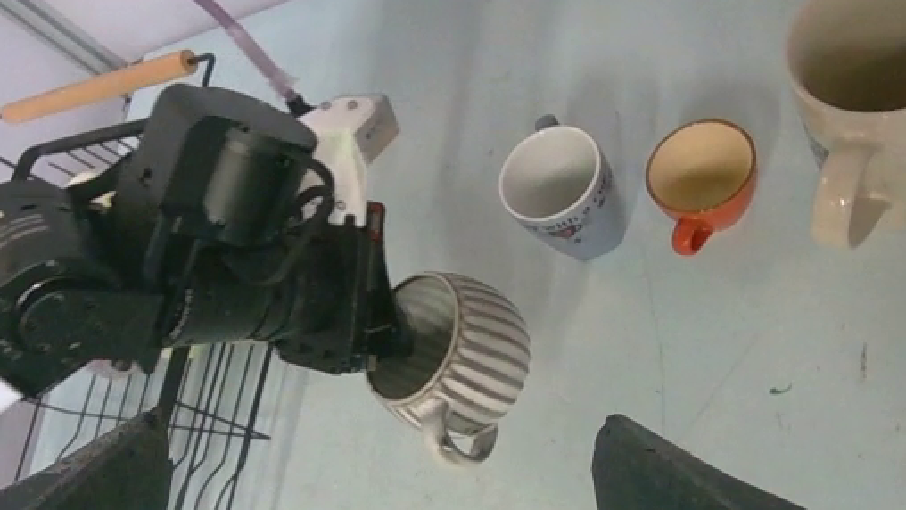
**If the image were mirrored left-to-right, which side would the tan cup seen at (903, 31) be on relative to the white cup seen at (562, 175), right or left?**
left

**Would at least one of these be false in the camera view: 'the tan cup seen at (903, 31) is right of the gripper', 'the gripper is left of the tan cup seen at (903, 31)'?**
no

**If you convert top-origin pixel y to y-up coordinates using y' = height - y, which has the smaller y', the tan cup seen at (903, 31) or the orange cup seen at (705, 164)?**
the orange cup

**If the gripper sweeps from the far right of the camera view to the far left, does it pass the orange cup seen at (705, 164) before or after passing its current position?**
before

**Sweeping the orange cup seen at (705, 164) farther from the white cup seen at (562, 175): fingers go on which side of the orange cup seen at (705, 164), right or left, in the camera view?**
left

